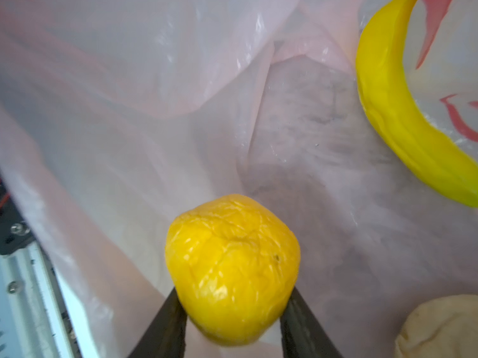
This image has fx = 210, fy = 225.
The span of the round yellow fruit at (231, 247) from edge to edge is 0.047 m.
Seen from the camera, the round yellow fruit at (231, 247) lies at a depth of 0.070 m.
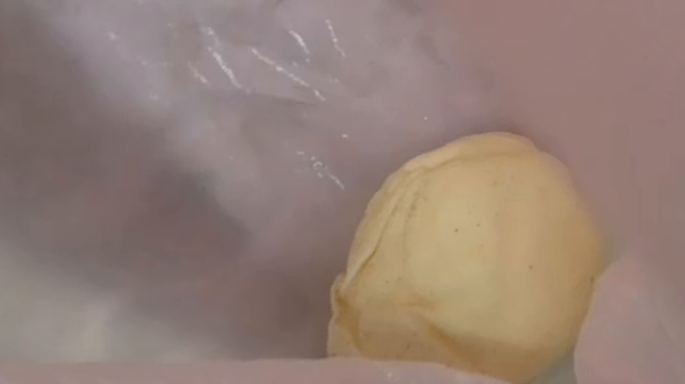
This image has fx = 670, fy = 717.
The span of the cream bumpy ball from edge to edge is 0.069 m.
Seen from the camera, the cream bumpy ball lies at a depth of 0.174 m.
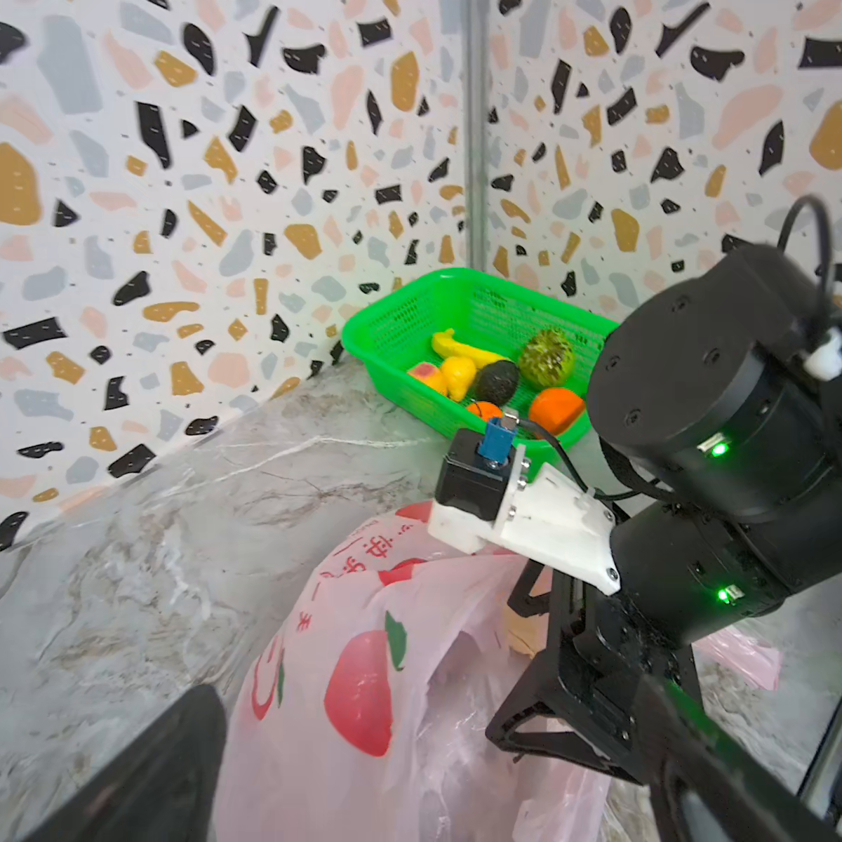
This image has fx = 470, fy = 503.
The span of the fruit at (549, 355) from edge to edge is 0.070 m.
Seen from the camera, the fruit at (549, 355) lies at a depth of 0.629 m.
